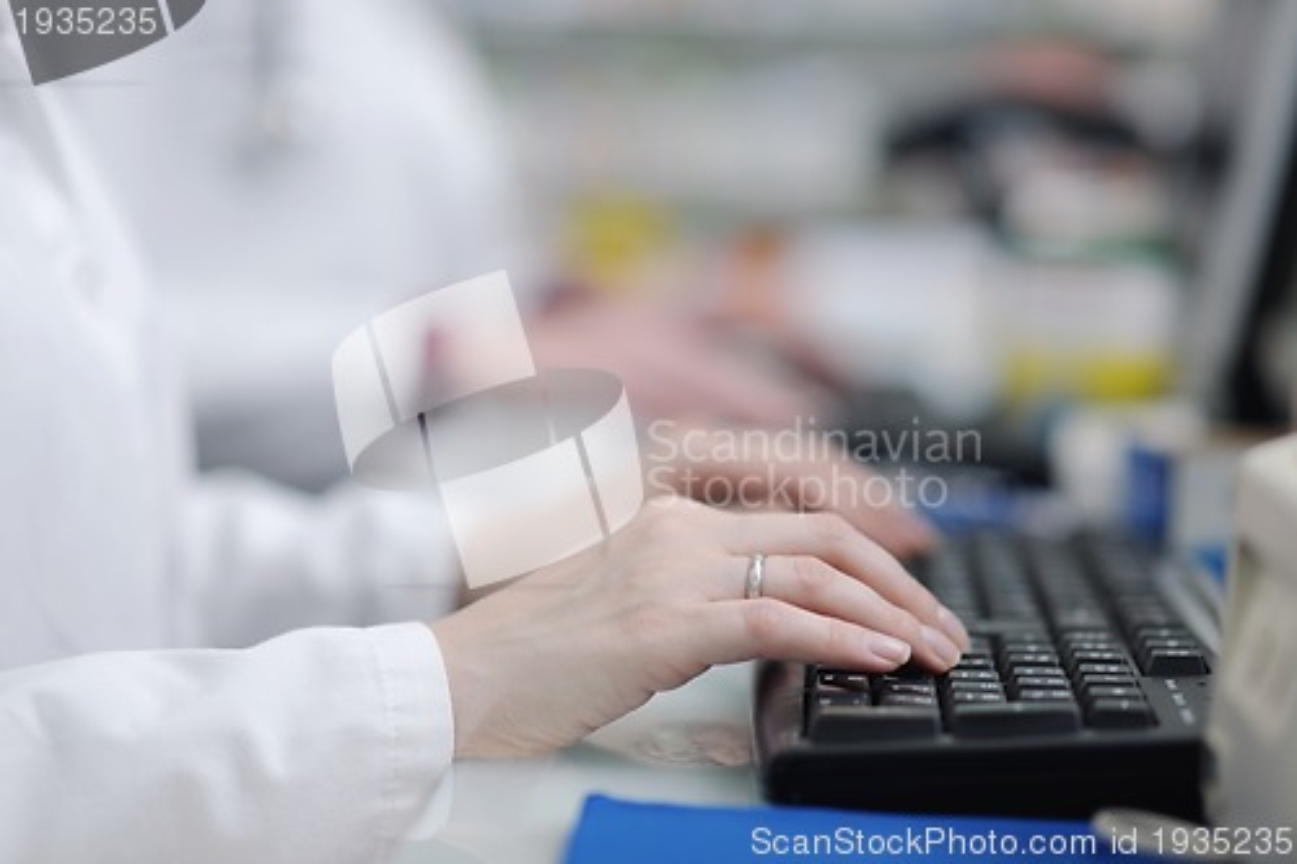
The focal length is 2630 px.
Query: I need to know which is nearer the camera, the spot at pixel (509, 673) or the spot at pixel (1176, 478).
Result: spot at pixel (509, 673)
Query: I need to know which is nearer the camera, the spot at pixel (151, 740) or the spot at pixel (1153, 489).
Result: spot at pixel (151, 740)
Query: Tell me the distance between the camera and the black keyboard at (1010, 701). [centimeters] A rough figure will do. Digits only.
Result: 97
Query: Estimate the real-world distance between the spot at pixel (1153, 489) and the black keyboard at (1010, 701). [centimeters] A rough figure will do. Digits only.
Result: 48
